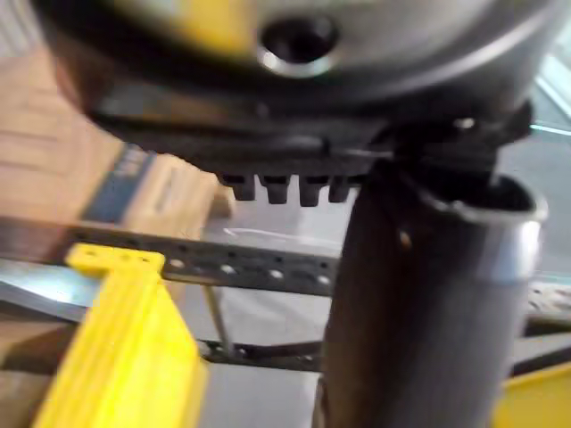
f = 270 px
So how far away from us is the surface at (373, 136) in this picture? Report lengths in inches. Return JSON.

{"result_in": 2.0}

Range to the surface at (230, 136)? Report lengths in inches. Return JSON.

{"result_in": 2.1}

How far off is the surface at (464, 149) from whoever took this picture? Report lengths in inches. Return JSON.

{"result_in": 2.0}

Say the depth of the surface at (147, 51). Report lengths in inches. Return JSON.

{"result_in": 1.6}

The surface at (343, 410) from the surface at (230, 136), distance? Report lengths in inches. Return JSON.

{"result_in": 2.7}

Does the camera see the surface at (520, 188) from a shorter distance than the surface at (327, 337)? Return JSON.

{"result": true}

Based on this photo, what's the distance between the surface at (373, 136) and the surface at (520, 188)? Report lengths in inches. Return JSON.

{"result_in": 1.1}

